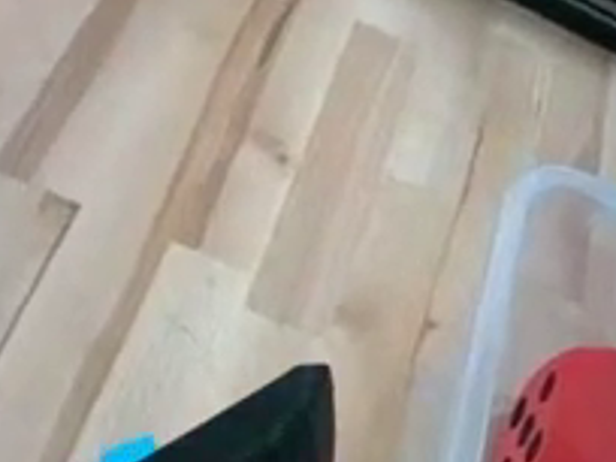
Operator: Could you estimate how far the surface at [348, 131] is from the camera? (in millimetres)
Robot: Close to 558 mm.
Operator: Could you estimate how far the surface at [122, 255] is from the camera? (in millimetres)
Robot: Close to 481 mm.
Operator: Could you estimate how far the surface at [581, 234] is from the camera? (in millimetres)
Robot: Close to 422 mm.
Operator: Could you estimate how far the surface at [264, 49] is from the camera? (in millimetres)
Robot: Close to 572 mm.
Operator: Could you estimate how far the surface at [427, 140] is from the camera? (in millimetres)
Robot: Close to 574 mm.
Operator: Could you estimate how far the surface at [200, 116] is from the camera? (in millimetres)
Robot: Close to 535 mm.
